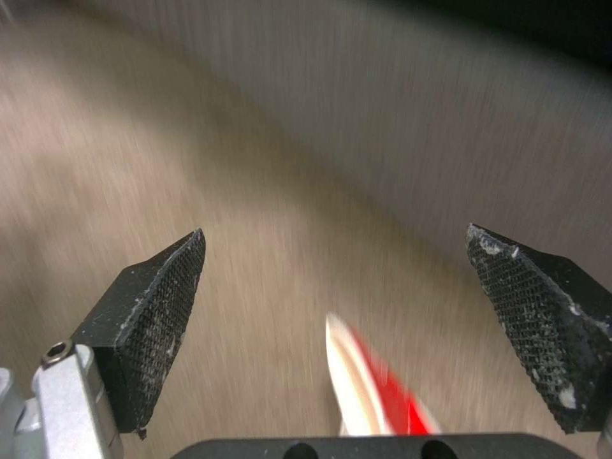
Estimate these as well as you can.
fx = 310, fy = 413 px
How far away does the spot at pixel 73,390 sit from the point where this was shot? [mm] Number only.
62
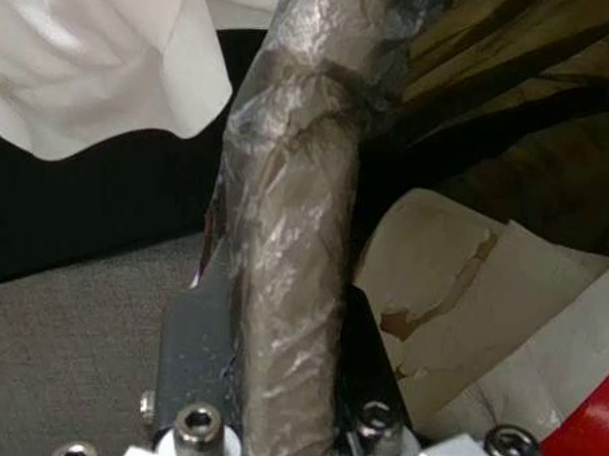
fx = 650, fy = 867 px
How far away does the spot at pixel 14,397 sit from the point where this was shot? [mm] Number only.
524
